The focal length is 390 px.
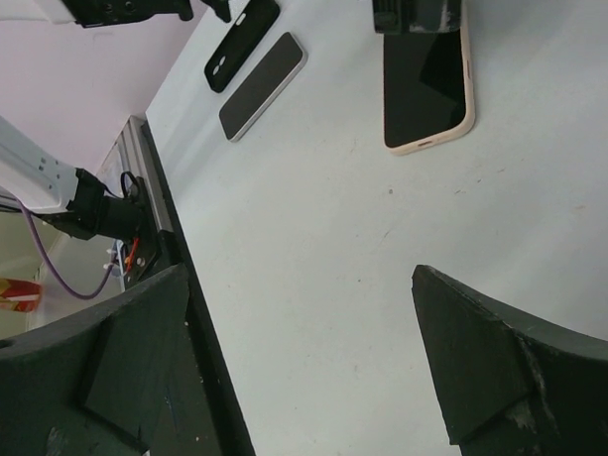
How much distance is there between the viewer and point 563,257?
0.749 feet

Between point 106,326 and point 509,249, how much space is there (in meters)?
0.24

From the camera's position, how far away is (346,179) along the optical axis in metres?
0.36

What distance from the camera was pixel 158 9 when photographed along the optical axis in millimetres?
237

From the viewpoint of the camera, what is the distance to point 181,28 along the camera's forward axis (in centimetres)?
73.6

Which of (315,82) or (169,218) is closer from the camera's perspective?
(315,82)

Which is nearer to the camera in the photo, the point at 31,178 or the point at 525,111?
the point at 525,111

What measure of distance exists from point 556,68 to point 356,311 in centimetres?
22.4

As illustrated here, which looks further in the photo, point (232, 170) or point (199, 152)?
point (199, 152)

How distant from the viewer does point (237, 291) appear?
426 mm

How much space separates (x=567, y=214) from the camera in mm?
233

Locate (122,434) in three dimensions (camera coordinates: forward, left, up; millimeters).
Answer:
(95, 45, -51)

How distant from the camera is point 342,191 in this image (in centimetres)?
36.0

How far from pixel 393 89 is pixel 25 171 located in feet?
1.37

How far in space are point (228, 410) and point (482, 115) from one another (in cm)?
35.7

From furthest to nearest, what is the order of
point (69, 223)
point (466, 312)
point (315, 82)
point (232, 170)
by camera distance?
point (69, 223) → point (232, 170) → point (315, 82) → point (466, 312)

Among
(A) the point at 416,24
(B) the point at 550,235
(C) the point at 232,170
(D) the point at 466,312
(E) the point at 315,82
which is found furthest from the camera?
(C) the point at 232,170

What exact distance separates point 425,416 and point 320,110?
11.84 inches

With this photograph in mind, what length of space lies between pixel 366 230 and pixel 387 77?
0.14 meters

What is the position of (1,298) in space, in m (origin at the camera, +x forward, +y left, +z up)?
(0.860, 0.680, -0.159)

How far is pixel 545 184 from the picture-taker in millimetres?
245

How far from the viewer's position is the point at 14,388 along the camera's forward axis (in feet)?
0.20

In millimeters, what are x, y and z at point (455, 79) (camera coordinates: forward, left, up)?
(300, -118, 115)
